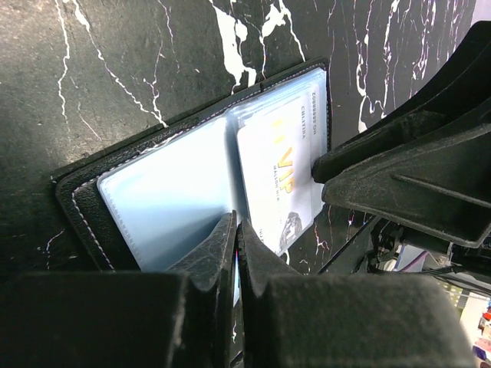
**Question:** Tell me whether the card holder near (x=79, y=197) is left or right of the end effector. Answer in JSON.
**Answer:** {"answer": "left"}

